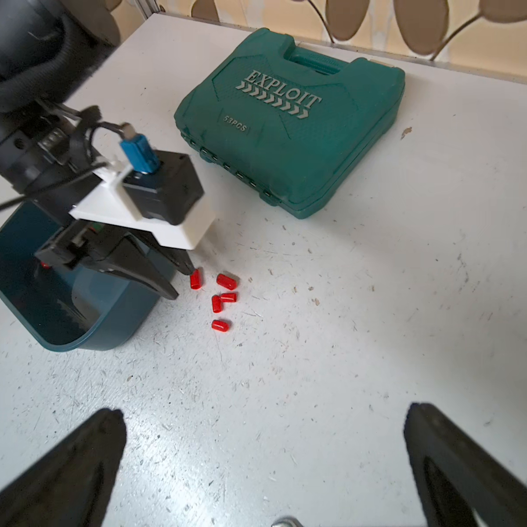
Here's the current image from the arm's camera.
[request] What's the lateral misalignment of the green EXPLOIT case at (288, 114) relative to the jaws?
[reply] right 32 mm
[request] How much more must the gripper move forward for its fingers to be level with the green EXPLOIT case?
[reply] approx. 311 mm
